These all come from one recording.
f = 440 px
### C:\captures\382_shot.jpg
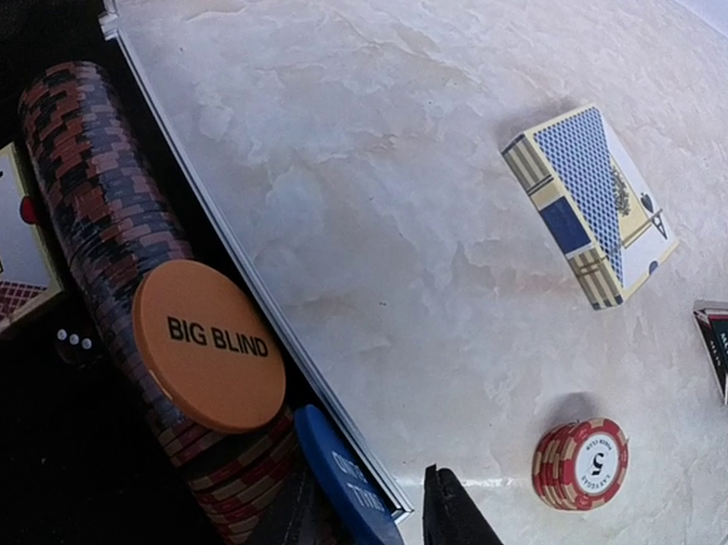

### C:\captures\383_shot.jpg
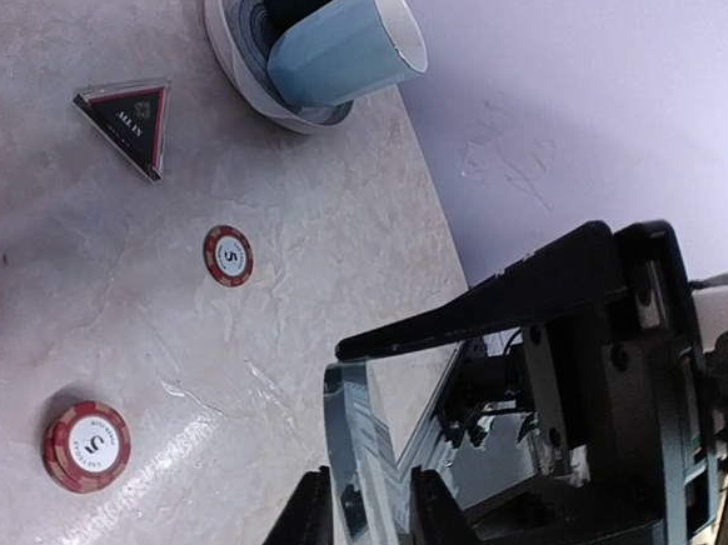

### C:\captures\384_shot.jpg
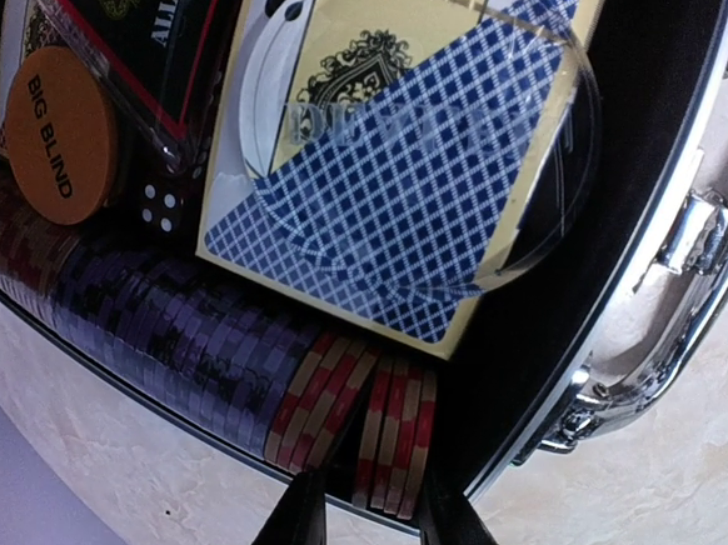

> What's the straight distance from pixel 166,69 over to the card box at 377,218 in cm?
Around 5.7 cm, point to point.
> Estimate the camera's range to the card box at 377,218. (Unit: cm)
Looks like 8.1 cm.
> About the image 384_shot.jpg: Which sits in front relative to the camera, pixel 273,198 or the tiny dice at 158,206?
Pixel 273,198, it seems.
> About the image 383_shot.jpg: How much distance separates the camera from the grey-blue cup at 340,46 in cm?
Maybe 28.2 cm.
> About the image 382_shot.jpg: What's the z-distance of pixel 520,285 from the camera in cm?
Around 18.7 cm.
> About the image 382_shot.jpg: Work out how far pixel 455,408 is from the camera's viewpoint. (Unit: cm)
16.6 cm from the camera.
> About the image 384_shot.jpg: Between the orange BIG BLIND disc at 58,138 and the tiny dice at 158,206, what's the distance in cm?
Around 3.4 cm, point to point.
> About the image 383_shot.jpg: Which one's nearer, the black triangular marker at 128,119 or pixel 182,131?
The black triangular marker at 128,119 is closest.
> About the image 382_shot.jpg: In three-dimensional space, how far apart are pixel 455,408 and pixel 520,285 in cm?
6.1 cm
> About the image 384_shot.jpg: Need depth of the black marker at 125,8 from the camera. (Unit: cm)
7.6 cm.
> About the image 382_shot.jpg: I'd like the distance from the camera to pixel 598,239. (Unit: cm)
The camera is 17.9 cm from pixel 598,239.
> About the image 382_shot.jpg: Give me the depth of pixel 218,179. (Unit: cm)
It's about 16.6 cm away.
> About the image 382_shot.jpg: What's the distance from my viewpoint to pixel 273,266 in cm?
Somewhere near 16.3 cm.
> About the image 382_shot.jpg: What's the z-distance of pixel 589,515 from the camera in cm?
16.8 cm.
